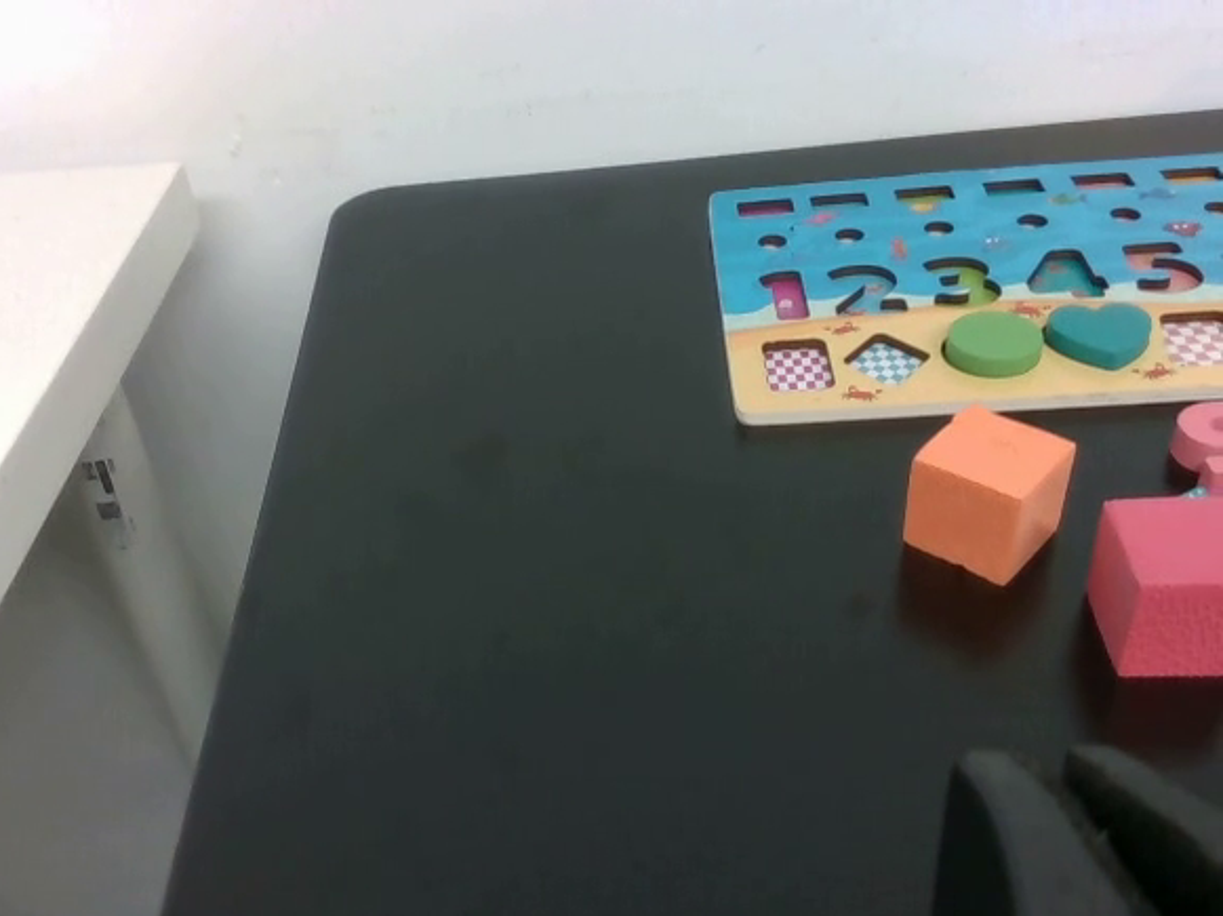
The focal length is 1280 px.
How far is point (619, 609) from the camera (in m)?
0.395
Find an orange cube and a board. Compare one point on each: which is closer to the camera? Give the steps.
Orange cube: at (992, 474), depth ≈ 38.2 cm
Board: at (847, 279), depth ≈ 53.1 cm
Comparison: 38.2 < 53.1
Closer to the camera: orange cube
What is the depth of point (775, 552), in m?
0.411
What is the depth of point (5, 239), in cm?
59.6
